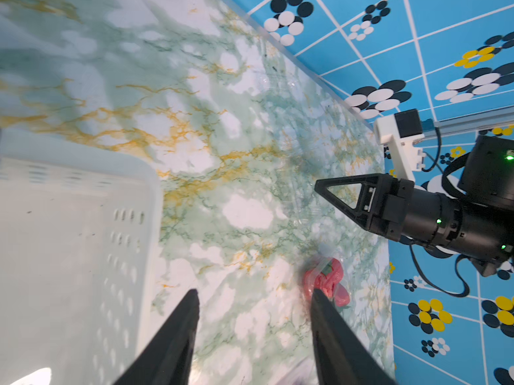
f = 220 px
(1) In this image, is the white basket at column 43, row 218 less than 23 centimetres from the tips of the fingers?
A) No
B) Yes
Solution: B) Yes
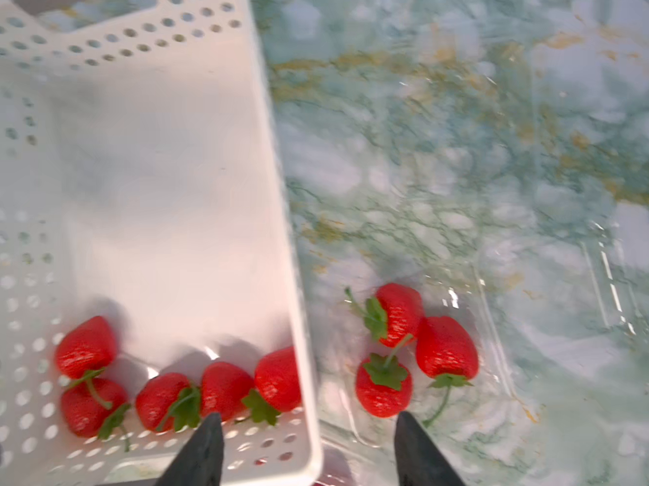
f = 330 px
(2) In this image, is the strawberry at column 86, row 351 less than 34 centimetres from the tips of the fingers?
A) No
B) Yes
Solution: B) Yes
